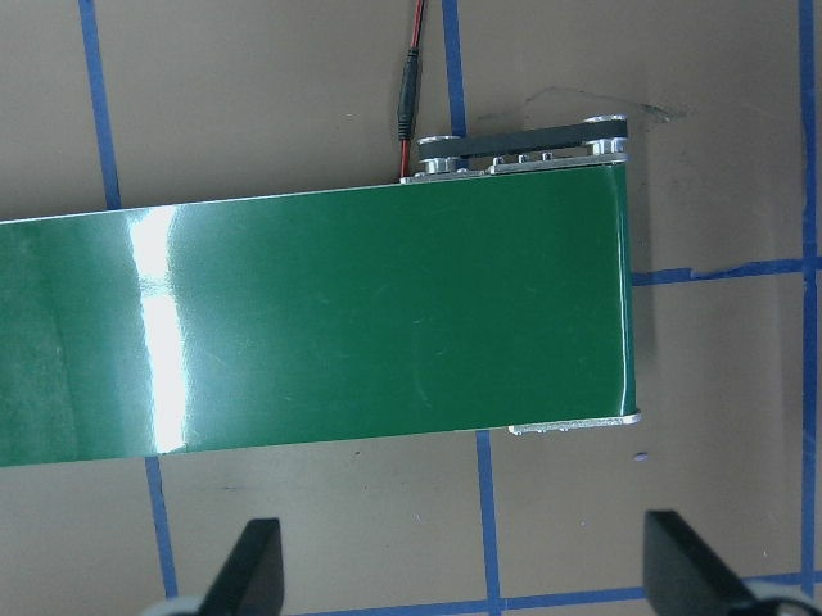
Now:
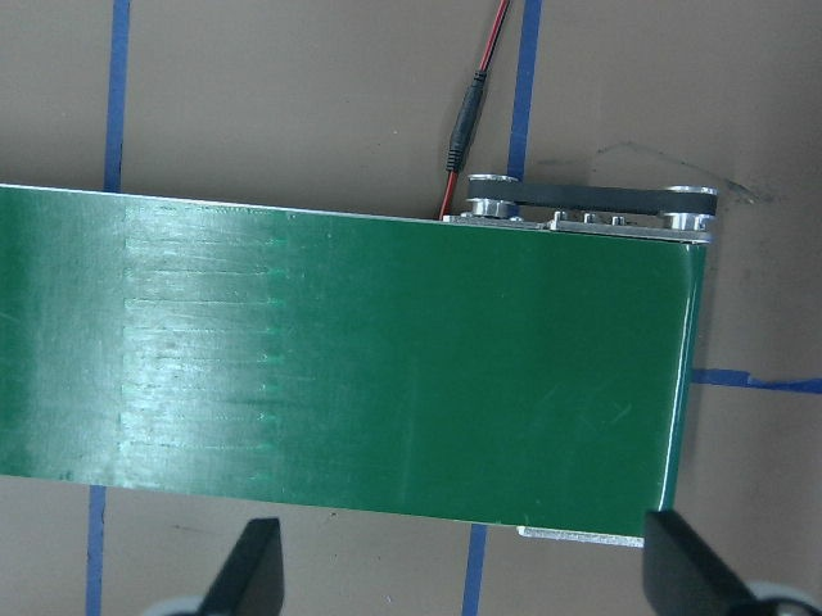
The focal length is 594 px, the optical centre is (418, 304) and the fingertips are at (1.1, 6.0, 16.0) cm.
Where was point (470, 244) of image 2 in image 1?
[426, 198]
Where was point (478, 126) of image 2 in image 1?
[420, 97]
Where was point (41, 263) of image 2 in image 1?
[61, 281]
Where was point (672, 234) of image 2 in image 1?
[593, 159]
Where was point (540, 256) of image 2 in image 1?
[486, 198]
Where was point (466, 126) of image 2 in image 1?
[409, 98]
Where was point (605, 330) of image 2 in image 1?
[553, 252]
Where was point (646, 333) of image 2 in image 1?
[588, 248]
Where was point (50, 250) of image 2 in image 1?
[66, 269]
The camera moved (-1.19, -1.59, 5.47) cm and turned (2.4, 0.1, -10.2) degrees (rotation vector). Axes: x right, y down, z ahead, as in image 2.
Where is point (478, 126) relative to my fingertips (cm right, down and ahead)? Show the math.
In image 1: (420, 97)
Lens distortion: small
Without the rotation = (420, 97) rotated by (-2.4, -0.1, 10.2) degrees = (453, 128)
Parallax in x = 453 - 478 = -25 px
Pixels from centre = 453 - 418 = 35 px
Depth = (focal length * move right - pixels from centre * move ahead) / parallax = (594 * (-1.19) - 35 * 5.47) / (-25) = (-706.86 - 191.45) / (-25) = -898.31 / (-25) = 35.9 cm
Right of the camera = (x - centre x) * depth / focal length = (478 - 418) * 35.9 / 594 = 3.6 cm
Down from the camera = (y - centre y) * depth / focal length = (126 - 304) * 35.9 / 594 = -10.8 cm
Offset = (right, down, depth) - fingertips = (3.6, -10.8, 35.9) - (1.1, 6.0, 16.0) = (2.5, -16.8, 19.9) cm
Is that point where the fingertips would close? no
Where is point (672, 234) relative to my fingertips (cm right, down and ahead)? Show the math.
In image 1: (593, 159)
Lens distortion: small
Without the rotation = (593, 159) rotated by (-2.4, -0.1, 10.2) degrees = (611, 218)
Parallax in x = 611 - 672 = -61 px
Pixels from centre = 611 - 418 = 193 px
Depth = (focal length * move right - pixels from centre * move ahead) / parallax = (594 * (-1.19) - 193 * 5.47) / (-61) = (-706.86 - 1055.71) / (-61) = -1762.57 / (-61) = 28.9 cm
Right of the camera = (x - centre x) * depth / focal length = (672 - 418) * 28.9 / 594 = 12.4 cm
Down from the camera = (y - centre y) * depth / focal length = (234 - 304) * 28.9 / 594 = -3.4 cm
Offset = (right, down, depth) - fingertips = (12.4, -3.4, 28.9) - (1.1, 6.0, 16.0) = (11.3, -9.4, 12.9) cm
Is that point where the fingertips would close? no
